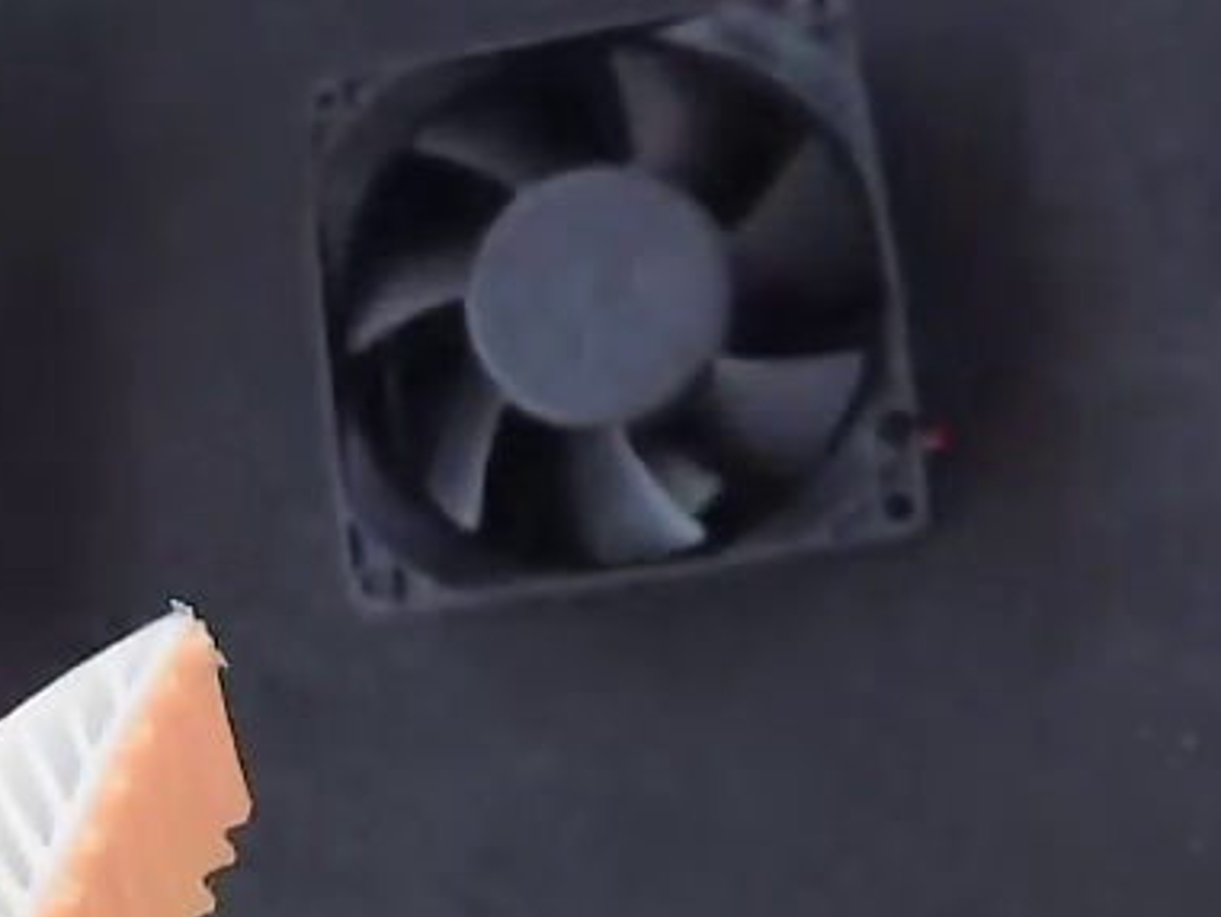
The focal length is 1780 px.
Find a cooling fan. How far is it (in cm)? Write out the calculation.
Location: (613, 302)
Opposite edges: (326, 341), (896, 255)
Size in the image = √((896 − 326)² + (341 − 255)²) = 576 px
Real size ≈ 9.2 cm
Depth = focal length × real size / size in the image = 1780 × 9.2 / 576 = 28.4 cm
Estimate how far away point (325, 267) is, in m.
0.274
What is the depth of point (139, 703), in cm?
11.2
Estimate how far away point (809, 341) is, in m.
0.275
